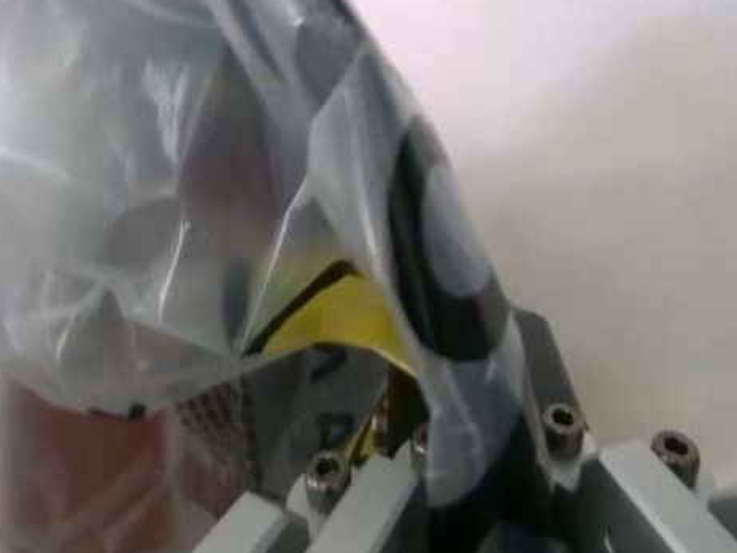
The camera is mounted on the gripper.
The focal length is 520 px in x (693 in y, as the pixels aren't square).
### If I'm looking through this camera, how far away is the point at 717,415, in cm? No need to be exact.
approximately 36 cm

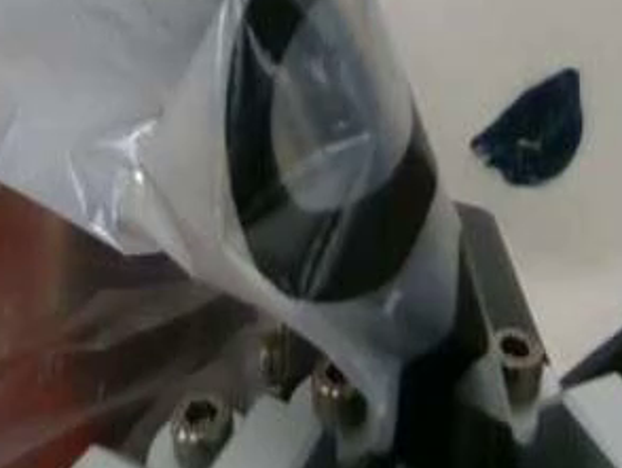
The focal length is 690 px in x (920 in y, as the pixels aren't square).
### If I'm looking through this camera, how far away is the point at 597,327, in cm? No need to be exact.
approximately 46 cm

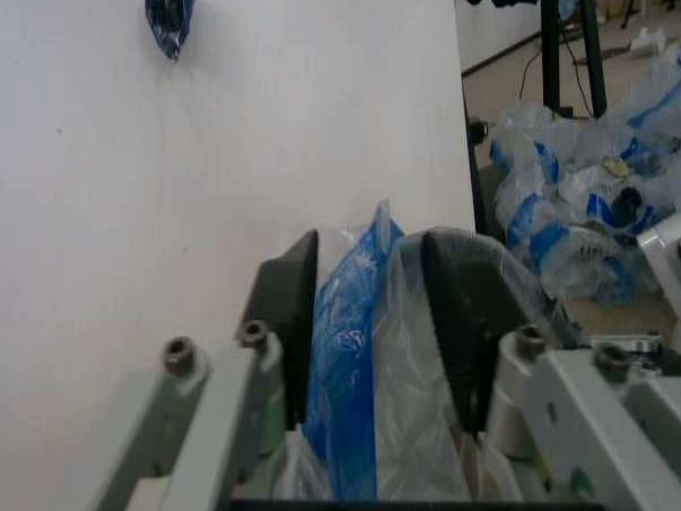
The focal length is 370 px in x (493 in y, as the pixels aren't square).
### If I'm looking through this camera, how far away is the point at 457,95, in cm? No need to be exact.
approximately 71 cm

